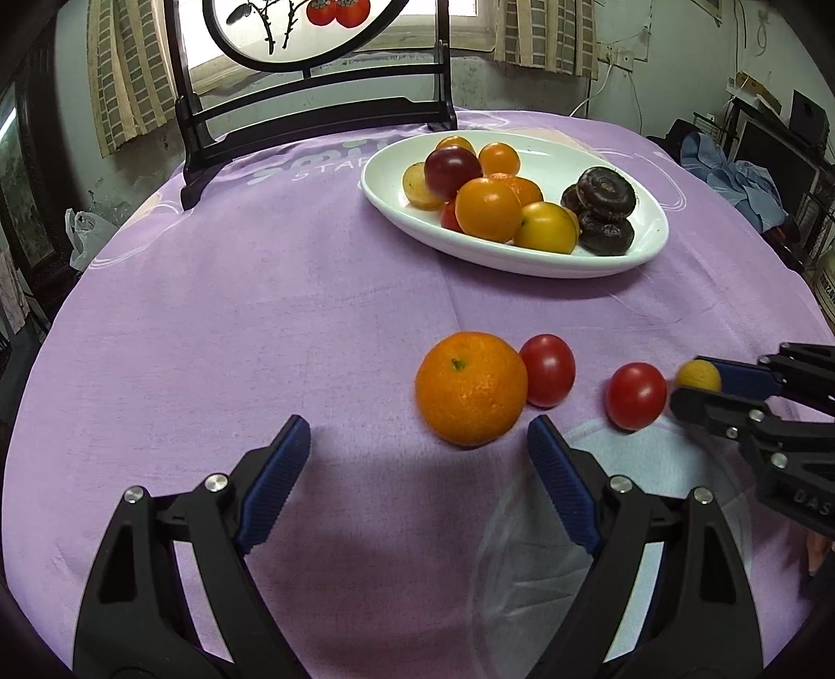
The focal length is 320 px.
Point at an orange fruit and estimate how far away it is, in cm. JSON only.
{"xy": [470, 383], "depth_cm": 10.6}
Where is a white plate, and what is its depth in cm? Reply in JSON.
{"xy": [555, 166], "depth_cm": 28.7}
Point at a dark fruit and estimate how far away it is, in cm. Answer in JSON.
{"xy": [601, 236], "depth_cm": 18.0}
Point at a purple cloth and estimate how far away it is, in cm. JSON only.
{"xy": [262, 305], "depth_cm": 17.9}
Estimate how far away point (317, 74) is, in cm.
69.4
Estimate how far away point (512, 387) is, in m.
0.11
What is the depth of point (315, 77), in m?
0.28
